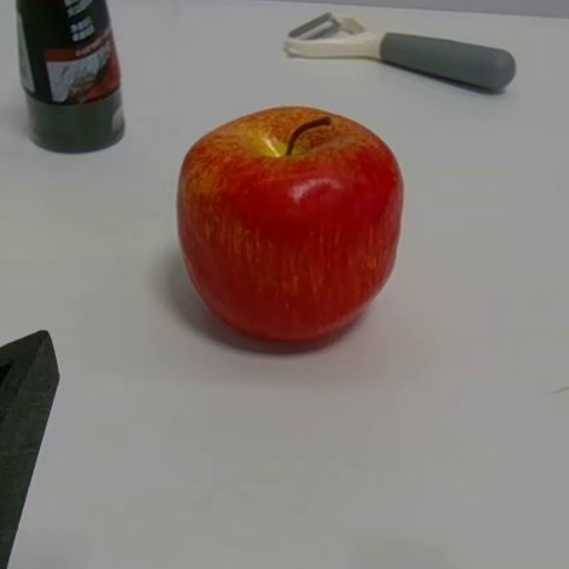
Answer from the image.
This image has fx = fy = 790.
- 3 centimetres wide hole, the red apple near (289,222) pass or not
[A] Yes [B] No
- [B] No
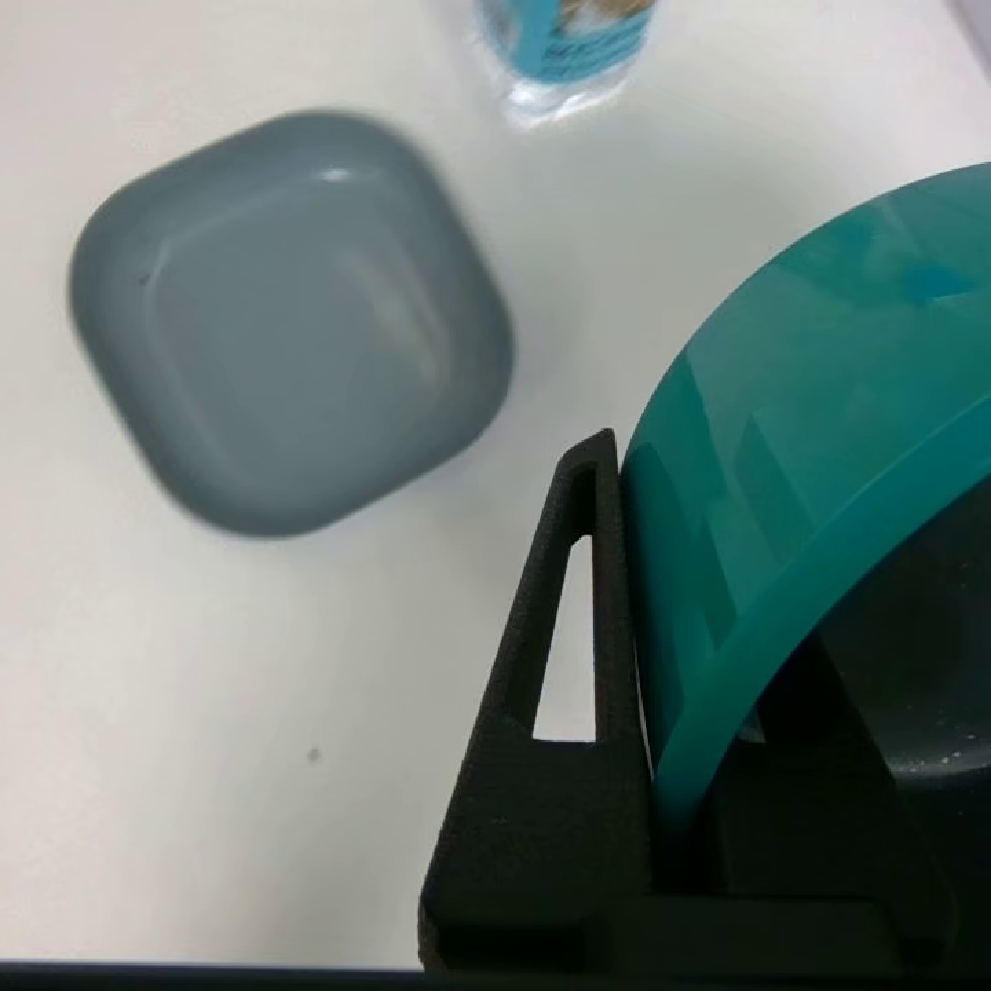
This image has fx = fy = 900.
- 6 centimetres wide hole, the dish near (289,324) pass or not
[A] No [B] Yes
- [A] No
